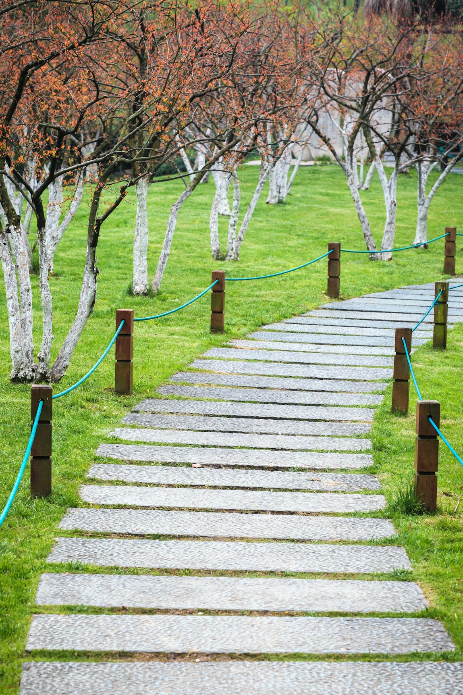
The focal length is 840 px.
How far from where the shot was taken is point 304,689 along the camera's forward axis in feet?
12.7

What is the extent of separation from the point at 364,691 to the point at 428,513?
2.41 meters

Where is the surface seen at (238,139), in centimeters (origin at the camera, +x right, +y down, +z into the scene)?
(9, -270, 1106)

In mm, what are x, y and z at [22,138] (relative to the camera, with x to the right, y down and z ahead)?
(-3426, -3427, 13931)

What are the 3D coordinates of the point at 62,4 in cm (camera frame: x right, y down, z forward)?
(-247, -500, 1242)

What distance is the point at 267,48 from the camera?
50.8ft

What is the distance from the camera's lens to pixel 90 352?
424 inches

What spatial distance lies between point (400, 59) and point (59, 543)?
56.6ft

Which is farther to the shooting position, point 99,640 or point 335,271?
point 335,271

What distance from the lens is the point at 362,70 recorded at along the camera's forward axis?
22.6m

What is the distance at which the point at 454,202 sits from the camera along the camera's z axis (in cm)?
2864

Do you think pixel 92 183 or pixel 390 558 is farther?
pixel 92 183

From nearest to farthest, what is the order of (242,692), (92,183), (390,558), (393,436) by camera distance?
(242,692) < (390,558) < (393,436) < (92,183)

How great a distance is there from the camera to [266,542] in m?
5.56

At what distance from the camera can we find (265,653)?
4173mm

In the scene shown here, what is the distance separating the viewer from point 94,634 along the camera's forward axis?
4300 mm

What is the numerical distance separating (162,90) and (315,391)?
401 centimetres

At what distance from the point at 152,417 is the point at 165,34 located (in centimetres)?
621

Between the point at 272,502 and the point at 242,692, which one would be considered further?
the point at 272,502

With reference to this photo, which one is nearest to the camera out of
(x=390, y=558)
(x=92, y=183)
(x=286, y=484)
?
(x=390, y=558)

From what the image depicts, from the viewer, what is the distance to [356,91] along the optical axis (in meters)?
18.6

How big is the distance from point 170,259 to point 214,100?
370 centimetres

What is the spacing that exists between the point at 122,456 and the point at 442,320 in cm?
609
